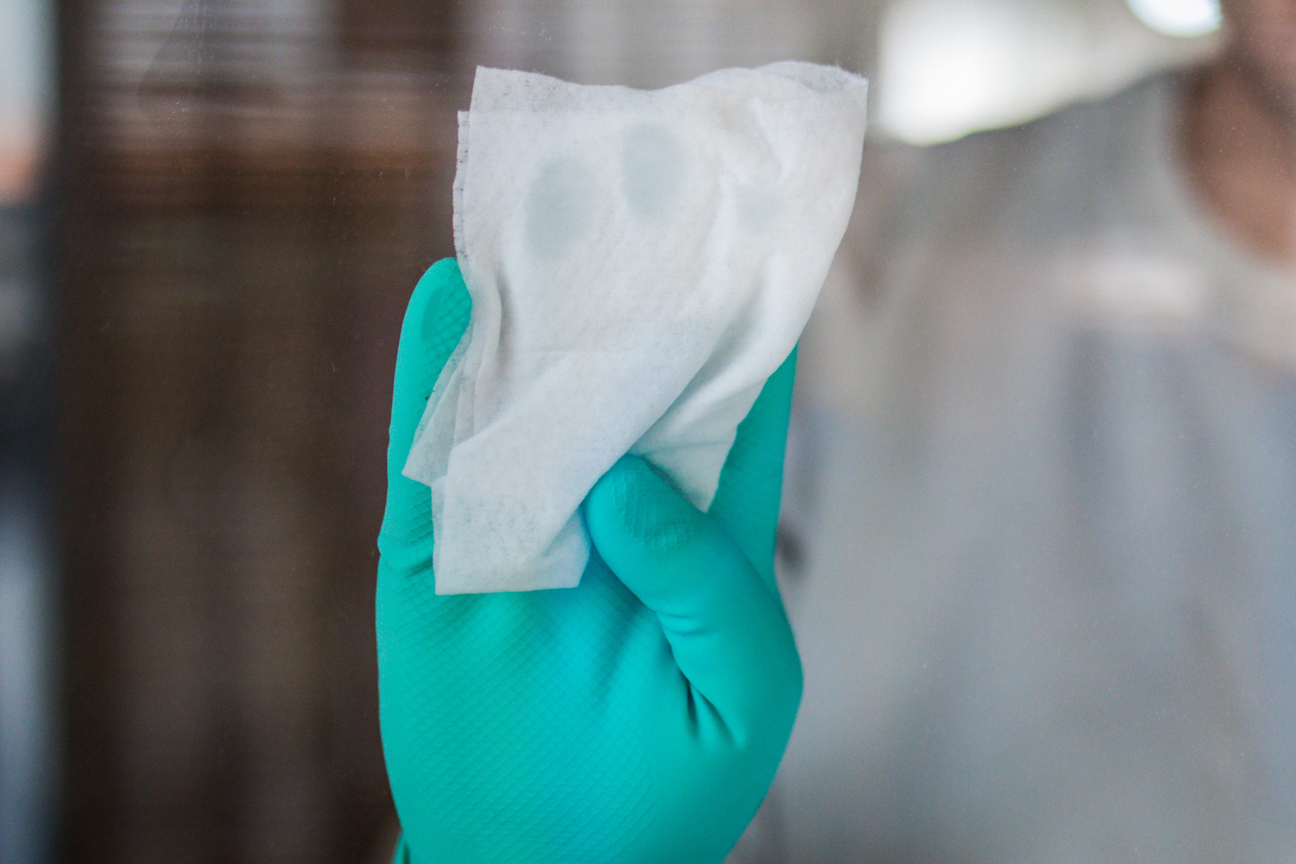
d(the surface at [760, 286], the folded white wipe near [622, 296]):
1.3 inches
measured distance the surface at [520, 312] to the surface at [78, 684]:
6.6 inches
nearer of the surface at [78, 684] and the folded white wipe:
The folded white wipe
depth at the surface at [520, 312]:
8.2 inches
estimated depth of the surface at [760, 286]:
8.5 inches
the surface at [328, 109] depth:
9.5 inches
